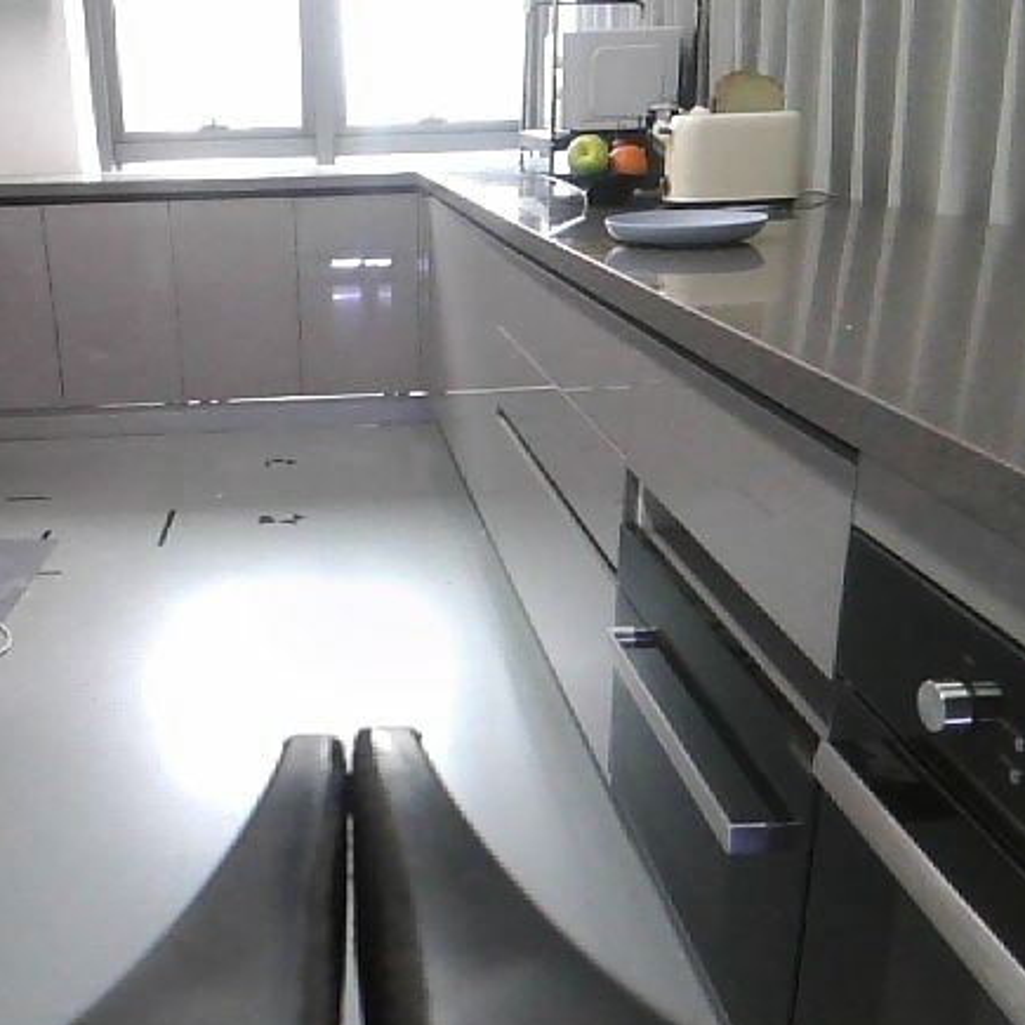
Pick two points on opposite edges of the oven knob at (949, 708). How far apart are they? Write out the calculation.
Physical size ~ 4.8 cm
Edges: (917, 708), (997, 708)
Size in pixels = 997 - 917 = 80 px
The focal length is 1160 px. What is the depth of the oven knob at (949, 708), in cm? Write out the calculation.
Depth = focal length * physical size / size in pixels = 1160 * 4.8 / 80 = 69.6 cm
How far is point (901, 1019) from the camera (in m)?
0.816
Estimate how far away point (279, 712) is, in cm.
206.9
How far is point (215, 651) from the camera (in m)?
2.325
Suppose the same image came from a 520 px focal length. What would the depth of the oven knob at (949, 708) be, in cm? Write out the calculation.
Depth = focal length * physical size / size in pixels = 520 * 4.8 / 80 = 31.2 cm
